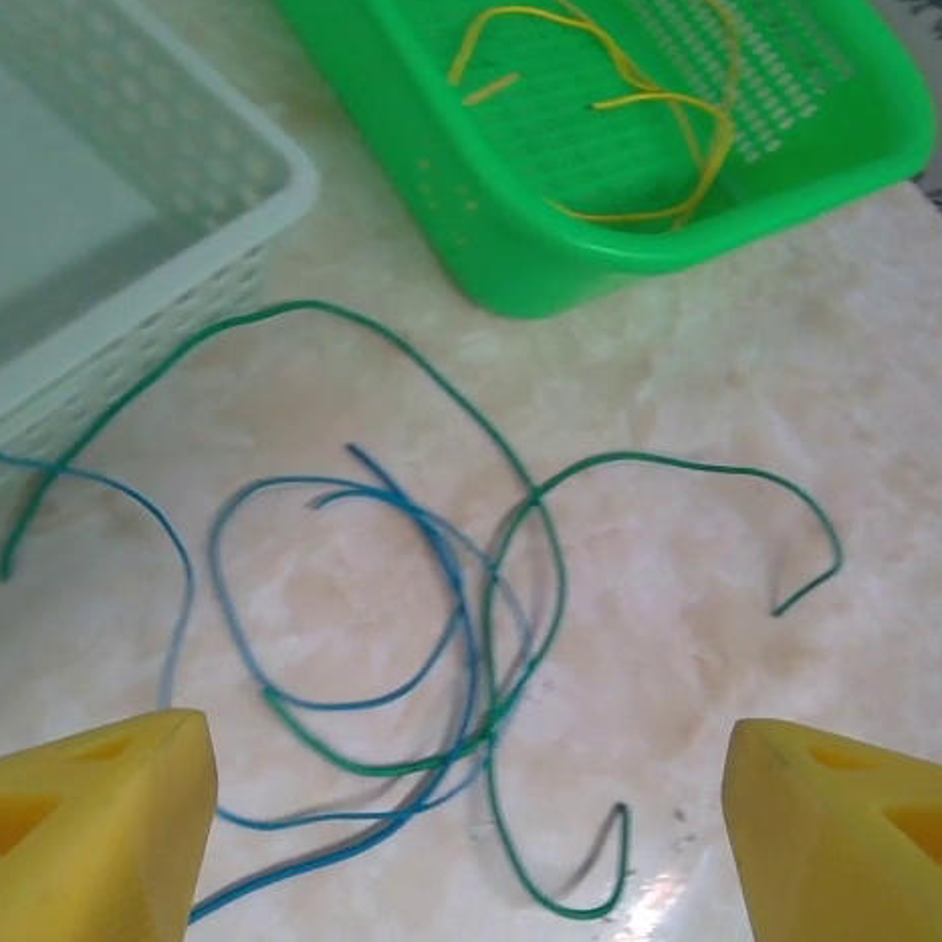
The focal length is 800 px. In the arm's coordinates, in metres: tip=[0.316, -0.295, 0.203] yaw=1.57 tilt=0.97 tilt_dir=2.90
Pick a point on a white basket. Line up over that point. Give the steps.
White basket: pixel (71, 49)
Spot straight below the gripper: (269, 825)
Error right in the picture ≈ -0.109 m
Error up in the picture ≈ 0.253 m
Picture right, in the arm's axes = (cos(yaw), sin(yaw)) = (cos(1.57), sin(1.57)) = (0.001, 1.000)
Picture up, in the arm's axes = (-sin(yaw), cos(yaw)) = (-1.000, 0.001)
Move = error right × picture right + error up × picture up = -0.109 × (0.001, 1.000) + 0.253 × (-1.000, 0.001) = (-0.253, -0.109) m
Target = tip + move = (0.316, -0.295) + (-0.253, -0.109) = (0.063, -0.404) m
Length of the move = √((-0.253)² + (-0.109)²) = 0.275 m
Lined up already (within 0.02 m)? 0.275 ≥ 0.02, so no
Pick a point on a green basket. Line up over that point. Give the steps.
Green basket: pixel (834, 120)
Spot straight below the gripper: (269, 825)
Error right in the picture ≈ 0.230 m
Error up in the picture ≈ 0.326 m
Picture right, in the arm's axes = (cos(yaw), sin(yaw)) = (cos(1.57), sin(1.57)) = (0.001, 1.000)
Picture up, in the arm's axes = (-sin(yaw), cos(yaw)) = (-1.000, 0.001)
Move = error right × picture right + error up × picture up = 0.230 × (0.001, 1.000) + 0.326 × (-1.000, 0.001) = (-0.326, 0.230) m
Target = tip + move = (0.316, -0.295) + (-0.326, 0.230) = (-0.010, -0.065) m
Length of the move = √((-0.326)² + 0.230²) = 0.399 m
Lined up already (within 0.02 m)? 0.399 ≥ 0.02, so no
